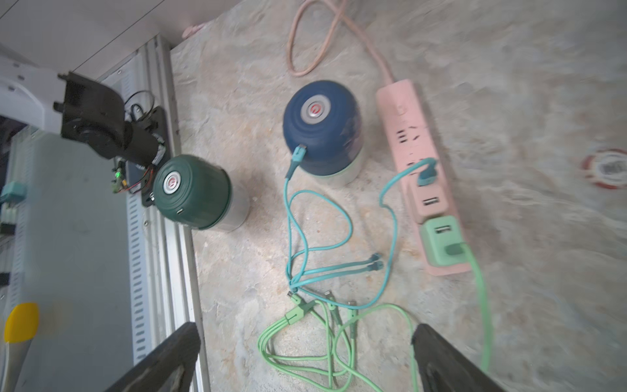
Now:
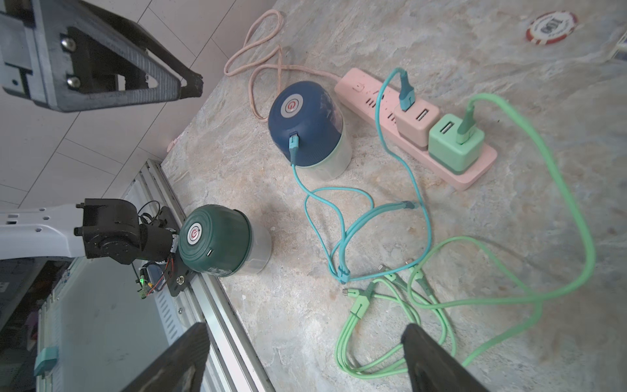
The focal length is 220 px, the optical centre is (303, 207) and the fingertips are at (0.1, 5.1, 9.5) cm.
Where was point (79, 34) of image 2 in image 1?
out of view
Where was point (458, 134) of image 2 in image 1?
[445, 249]
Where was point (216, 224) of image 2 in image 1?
[195, 186]
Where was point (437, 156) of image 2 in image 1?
[423, 239]
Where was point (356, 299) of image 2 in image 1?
[295, 307]
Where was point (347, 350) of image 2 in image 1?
[270, 338]
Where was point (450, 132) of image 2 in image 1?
[443, 235]
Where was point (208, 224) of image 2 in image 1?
[188, 181]
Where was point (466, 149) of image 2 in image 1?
[444, 262]
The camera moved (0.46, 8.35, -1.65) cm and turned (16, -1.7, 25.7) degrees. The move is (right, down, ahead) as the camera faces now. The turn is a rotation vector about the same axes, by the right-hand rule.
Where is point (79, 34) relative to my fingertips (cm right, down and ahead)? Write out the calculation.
Match in image 1: out of view, so can't triangulate
Depth by eye ≈ 15.3 cm
Right of the camera ≈ -15.6 cm
Down from the camera ≈ -11.3 cm
Offset = (right, down, depth) − fingertips = (-15.6, -11.3, 15.3) − (0.1, 5.1, 9.5) = (-15.7, -16.4, 5.8) cm
Between the fingers? no
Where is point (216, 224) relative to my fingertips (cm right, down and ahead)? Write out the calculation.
Match in image 1: (195, 186)
Lens distortion: small
Corrected for the turn = (195, 186) rotated by (-16, 1.7, -25.7) degrees = (214, 295)
Shift in y = 295 − 224 = 71 px
Pixels from centre = 295 − 207 = 88 px
Depth = (focal length × move down − pixels from centre × move ahead) ÷ shift = (220 × 8.35 − 88 × (-1.65)) ÷ 71 = (1837 − (-145.2)) ÷ 71 = 1982.2 ÷ 71 = 27.9 cm
Right of the camera ≈ -11.0 cm
Down from the camera ≈ 1.9 cm
Offset = (right, down, depth) − fingertips = (-11.0, 1.9, 27.9) − (0.1, 5.1, 9.5) = (-11.1, -3.2, 18.4) cm
Between the fingers? no
